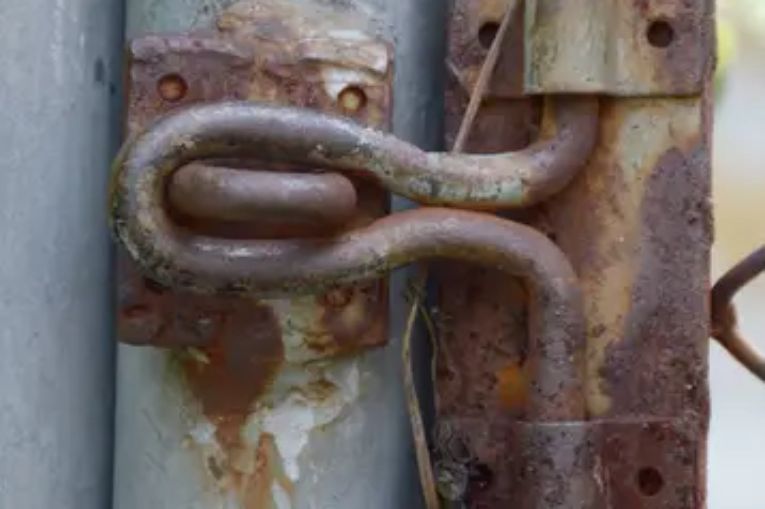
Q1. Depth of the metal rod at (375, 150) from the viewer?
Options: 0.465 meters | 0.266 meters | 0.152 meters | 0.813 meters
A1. 0.465 meters

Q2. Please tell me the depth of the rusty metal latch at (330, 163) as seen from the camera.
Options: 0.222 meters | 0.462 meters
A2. 0.462 meters

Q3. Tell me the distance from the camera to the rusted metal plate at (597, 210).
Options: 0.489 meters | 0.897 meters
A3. 0.489 meters

